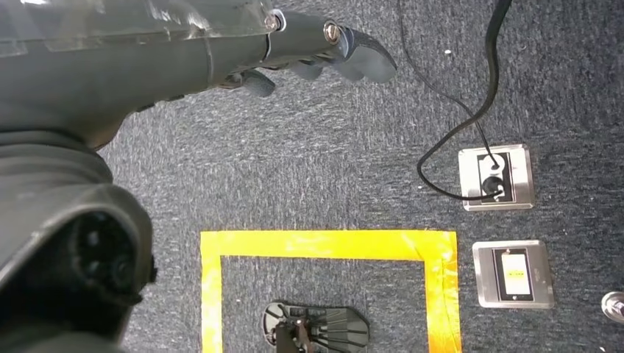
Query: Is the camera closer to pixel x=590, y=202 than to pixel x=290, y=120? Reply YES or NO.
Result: YES
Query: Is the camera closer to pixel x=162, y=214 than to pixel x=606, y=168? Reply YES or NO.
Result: NO
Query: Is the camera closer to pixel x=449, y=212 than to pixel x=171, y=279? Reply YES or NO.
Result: YES
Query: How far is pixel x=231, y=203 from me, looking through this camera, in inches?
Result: 28.1 inches
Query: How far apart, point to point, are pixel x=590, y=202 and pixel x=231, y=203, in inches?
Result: 25.9 inches
